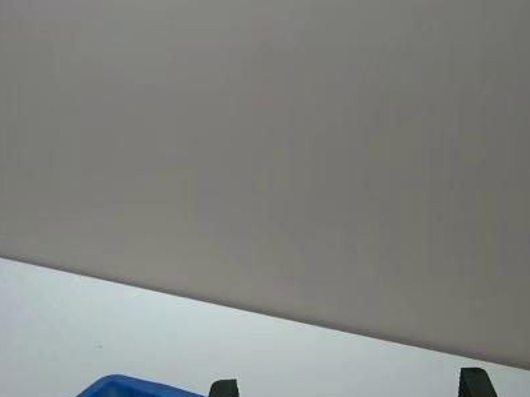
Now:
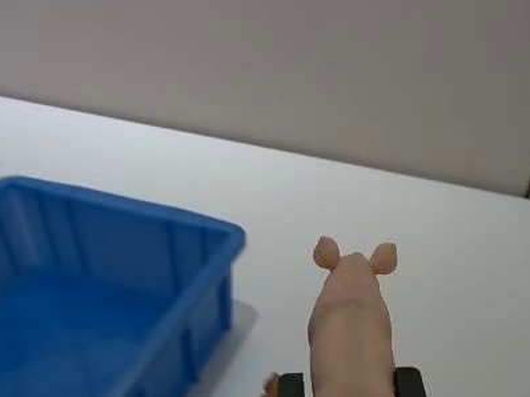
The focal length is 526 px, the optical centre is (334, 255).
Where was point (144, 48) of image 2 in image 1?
[223, 244]
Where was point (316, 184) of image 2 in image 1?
[366, 365]
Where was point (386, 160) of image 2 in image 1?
[432, 339]
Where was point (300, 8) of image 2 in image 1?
[351, 215]
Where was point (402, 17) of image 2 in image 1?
[438, 223]
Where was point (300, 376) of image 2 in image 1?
out of view
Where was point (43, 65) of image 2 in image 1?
[140, 256]
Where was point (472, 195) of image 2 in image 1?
[512, 375]
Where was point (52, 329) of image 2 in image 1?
out of view
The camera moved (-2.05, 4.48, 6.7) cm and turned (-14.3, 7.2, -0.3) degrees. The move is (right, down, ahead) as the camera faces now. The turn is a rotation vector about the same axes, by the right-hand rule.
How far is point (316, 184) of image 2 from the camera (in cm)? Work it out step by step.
Match in image 1: (366, 365)
Lens distortion: small
With the camera's turn undone = (366, 365) rotated by (14.3, -7.2, 0.3) degrees = (299, 232)
Disparity in y = 232 − 184 = 48 px
Pixels from centre = 232 − 255 = -23 px
Depth = (focal length × move down − pixels from centre × move ahead) ÷ disparity = (526 × 4.48 − (-23) × 6.7) ÷ 48 = (2356.48 − (-154.1)) ÷ 48 = 2510.58 ÷ 48 = 52.3 cm
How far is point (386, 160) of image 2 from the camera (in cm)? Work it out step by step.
Match in image 1: (432, 339)
Lens distortion: small
With the camera's turn undone = (432, 339) rotated by (14.3, -7.2, 0.3) degrees = (364, 207)
Disparity in y = 207 − 160 = 47 px
Pixels from centre = 207 − 255 = -48 px
Depth = (focal length × move down − pixels from centre × move ahead) ÷ disparity = (526 × 4.48 − (-48) × 6.7) ÷ 47 = (2356.48 − (-321.6)) ÷ 47 = 2678.08 ÷ 47 = 57.0 cm
